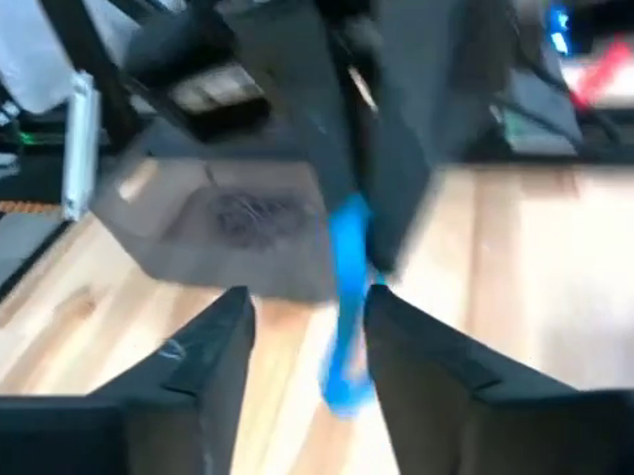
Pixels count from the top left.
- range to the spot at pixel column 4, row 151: 0.564 m
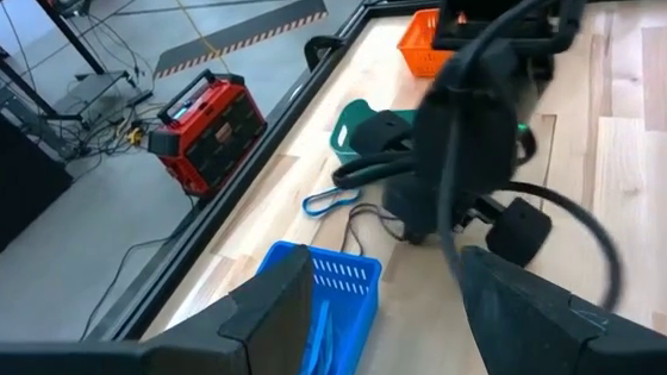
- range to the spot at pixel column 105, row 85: 2.962 m
